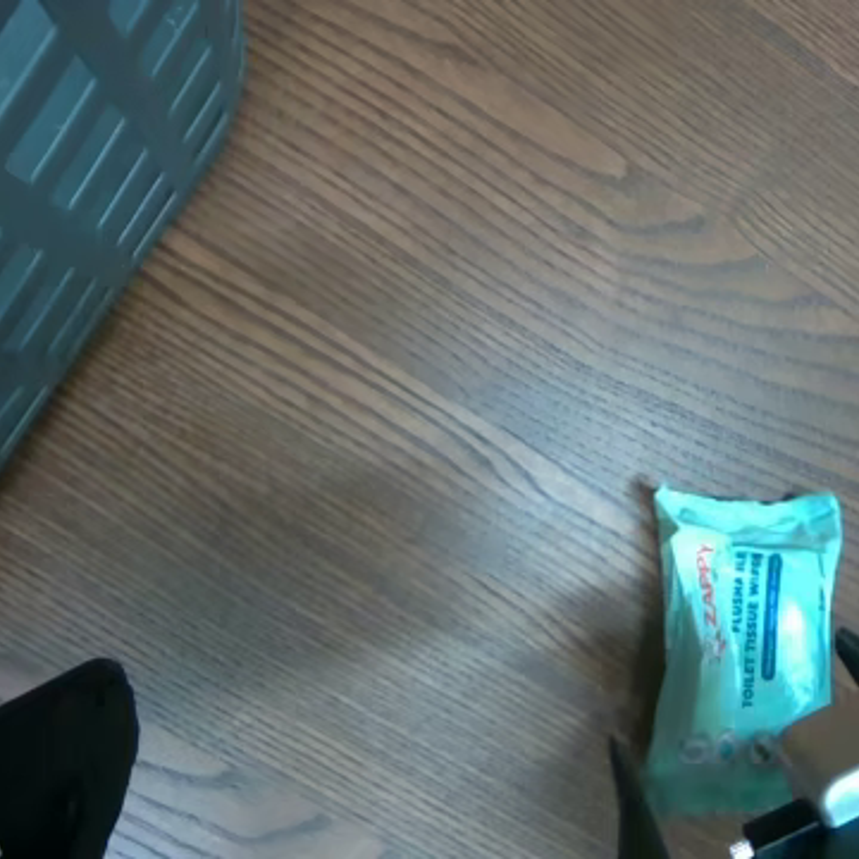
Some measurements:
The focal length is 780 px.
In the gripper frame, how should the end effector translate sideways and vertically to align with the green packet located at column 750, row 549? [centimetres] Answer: right 8.7, then down 10.3
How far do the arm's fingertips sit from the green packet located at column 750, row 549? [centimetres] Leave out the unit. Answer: 22.7
